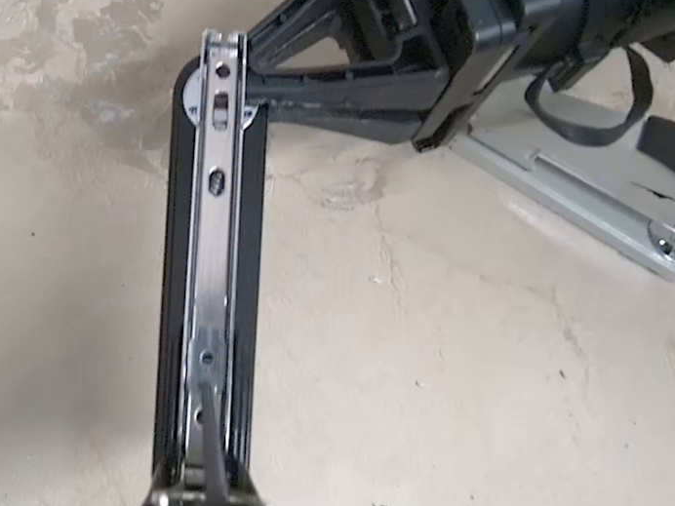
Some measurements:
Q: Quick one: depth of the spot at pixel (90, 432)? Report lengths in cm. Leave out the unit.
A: 26.0
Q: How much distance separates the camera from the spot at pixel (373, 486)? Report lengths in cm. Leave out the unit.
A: 29.4
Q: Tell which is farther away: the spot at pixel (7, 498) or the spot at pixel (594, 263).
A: spot at pixel (594, 263)
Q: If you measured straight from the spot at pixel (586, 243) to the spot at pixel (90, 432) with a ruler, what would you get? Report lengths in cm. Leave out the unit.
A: 28.9
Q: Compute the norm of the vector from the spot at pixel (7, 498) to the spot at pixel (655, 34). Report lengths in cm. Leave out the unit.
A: 30.6
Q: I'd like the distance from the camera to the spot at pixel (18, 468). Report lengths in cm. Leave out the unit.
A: 24.3
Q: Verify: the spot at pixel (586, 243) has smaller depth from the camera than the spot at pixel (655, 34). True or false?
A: False.
